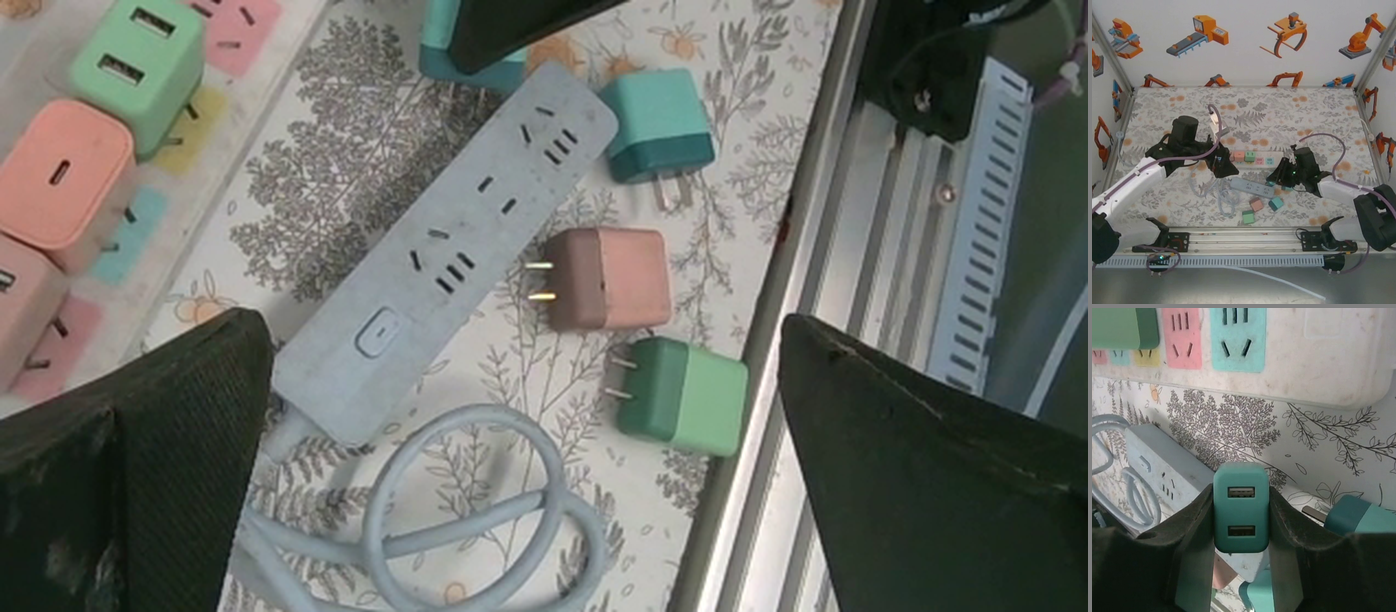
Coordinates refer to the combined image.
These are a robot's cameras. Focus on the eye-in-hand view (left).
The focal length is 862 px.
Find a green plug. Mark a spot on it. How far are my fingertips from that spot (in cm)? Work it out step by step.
Where the fingertips would meet: at (520, 329), depth ≈ 14.9 cm
Green plug: at (139, 65), depth ≈ 25.2 cm
Ahead = object depth − fingertip depth = 25.2 − 14.9 = 10.3 cm
Right of the fingertips ≈ -11.1 cm
Down from the fingertips ≈ -6.4 cm
Total distance = √(ahead² + right² + down²) = √(10.3² + (-11.1)² + (-6.4)²) = 16.4 cm
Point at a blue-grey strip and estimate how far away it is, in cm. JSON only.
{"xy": [457, 242], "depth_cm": 32.7}
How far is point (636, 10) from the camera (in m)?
0.41
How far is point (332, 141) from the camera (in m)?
0.35
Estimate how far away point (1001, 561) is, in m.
0.08
